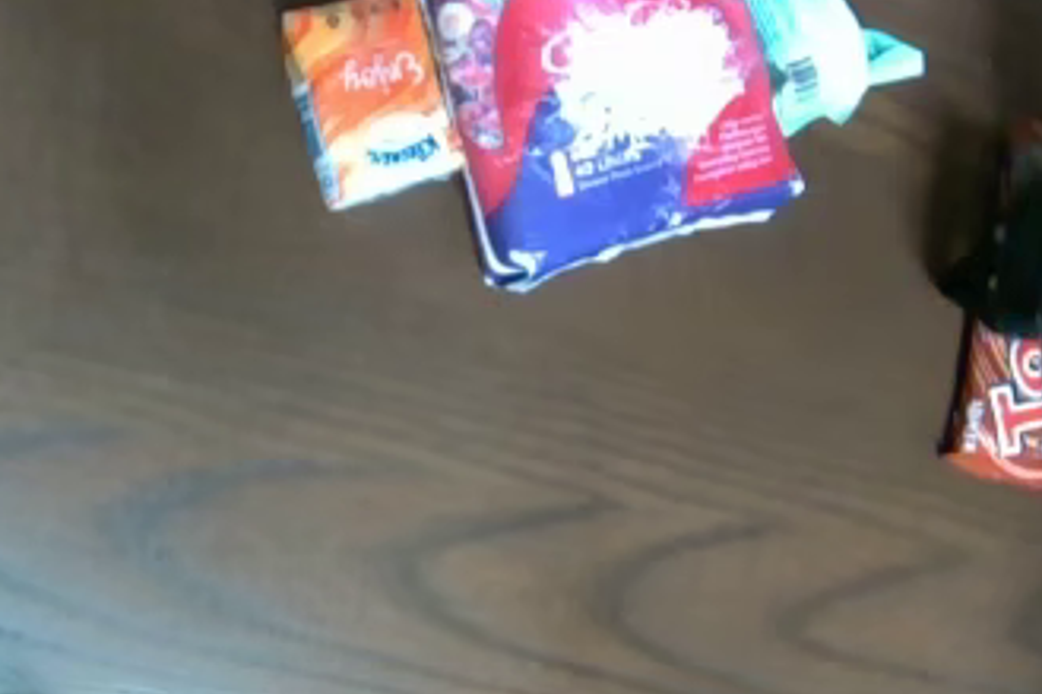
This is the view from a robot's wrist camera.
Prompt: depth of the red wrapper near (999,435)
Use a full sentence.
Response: In camera coordinates, the red wrapper near (999,435) has a depth of 48.9 cm.

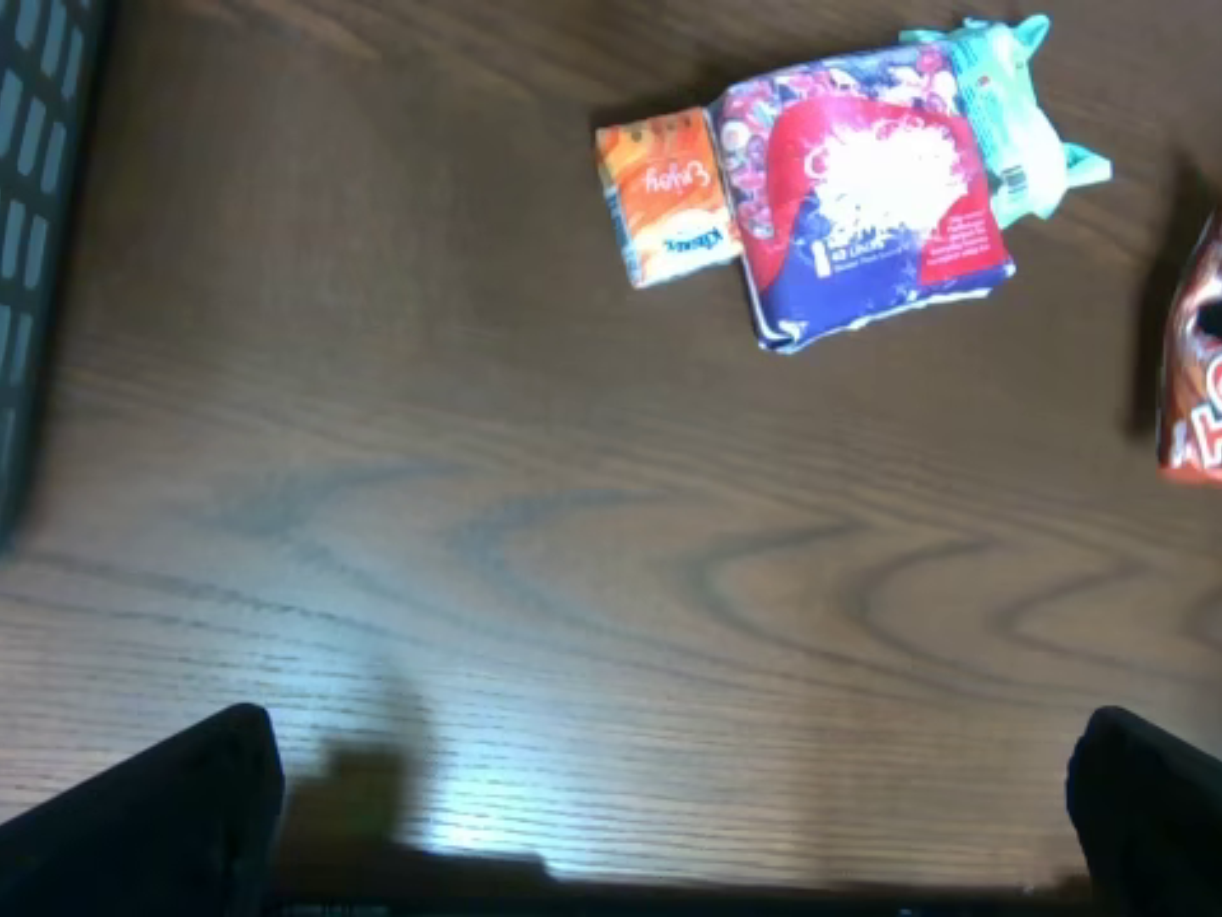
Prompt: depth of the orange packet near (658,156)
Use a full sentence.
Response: In camera coordinates, the orange packet near (658,156) has a depth of 38.5 cm.

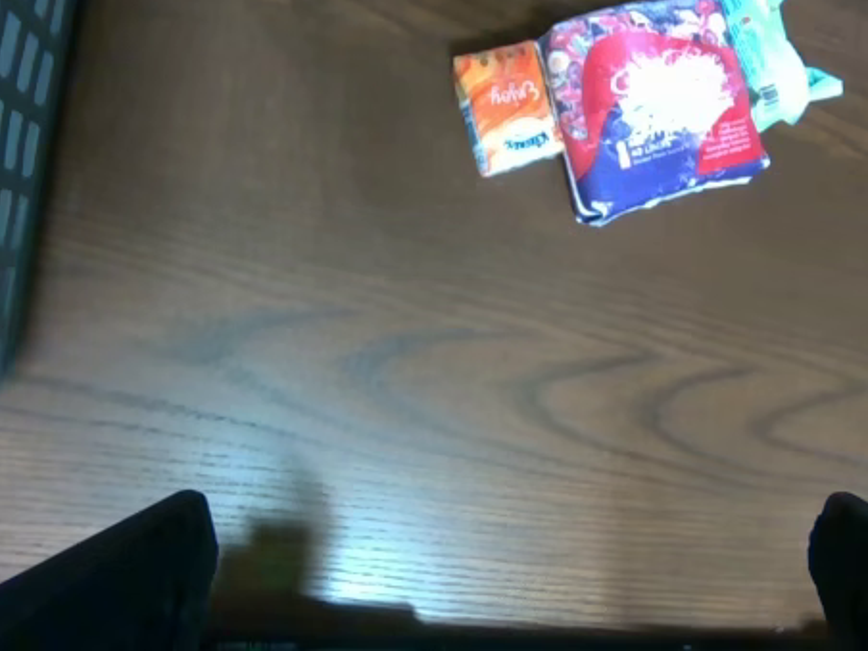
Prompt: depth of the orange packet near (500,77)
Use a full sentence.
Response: In camera coordinates, the orange packet near (500,77) has a depth of 38.5 cm.

